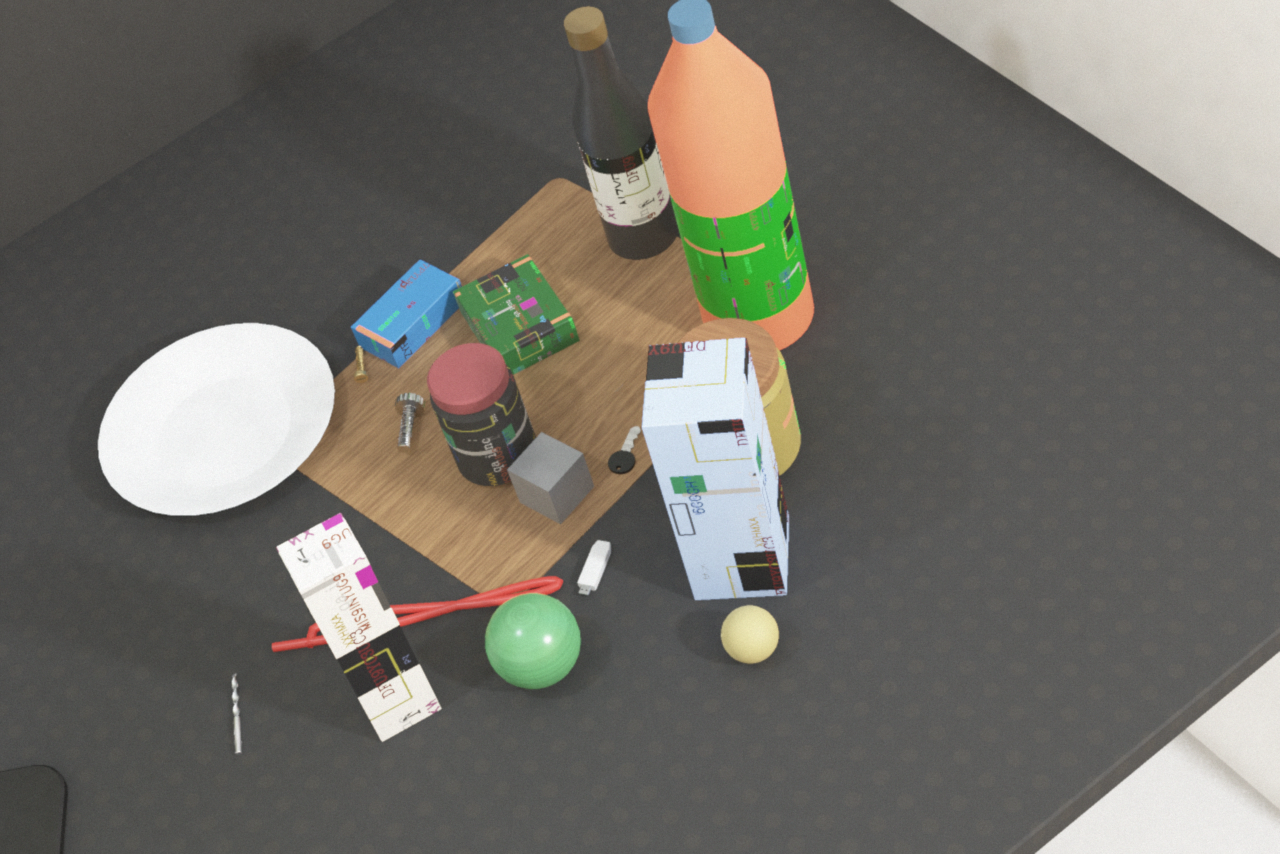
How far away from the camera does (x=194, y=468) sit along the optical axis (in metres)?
1.741

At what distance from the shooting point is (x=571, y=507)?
5.388 feet

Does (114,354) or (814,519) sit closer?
(814,519)

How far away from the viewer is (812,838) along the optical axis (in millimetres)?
1438

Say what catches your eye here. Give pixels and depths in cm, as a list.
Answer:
- bolt (360, 372): 176.2 cm

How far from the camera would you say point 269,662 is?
5.294ft

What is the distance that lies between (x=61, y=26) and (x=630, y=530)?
2.248 ft

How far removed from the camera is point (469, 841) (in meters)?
1.486

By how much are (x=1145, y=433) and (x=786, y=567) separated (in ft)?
0.914

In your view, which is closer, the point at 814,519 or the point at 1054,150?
the point at 814,519

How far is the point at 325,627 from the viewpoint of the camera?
1441 millimetres

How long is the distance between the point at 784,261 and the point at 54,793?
0.656 m

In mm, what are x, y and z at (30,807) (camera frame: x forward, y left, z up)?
(1561, 433, -270)

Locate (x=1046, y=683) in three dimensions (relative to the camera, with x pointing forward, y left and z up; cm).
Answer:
(147.6, -27.3, -17.2)

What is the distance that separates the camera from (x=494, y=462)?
1.646 metres

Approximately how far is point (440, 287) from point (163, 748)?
0.437 metres

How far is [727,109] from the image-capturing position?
1.523m
